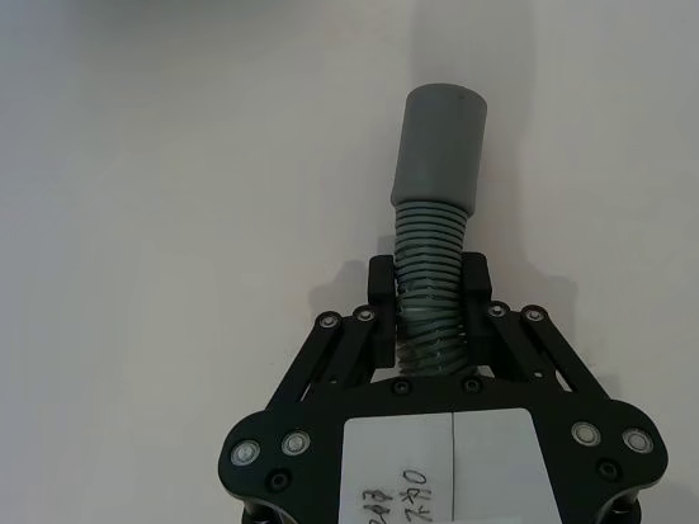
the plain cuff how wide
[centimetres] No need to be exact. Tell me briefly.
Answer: Just about 3 cm.
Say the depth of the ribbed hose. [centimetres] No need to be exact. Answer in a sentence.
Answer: It's about 16 cm away.
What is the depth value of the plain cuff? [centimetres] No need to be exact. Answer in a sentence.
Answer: Its depth is about 16 cm.
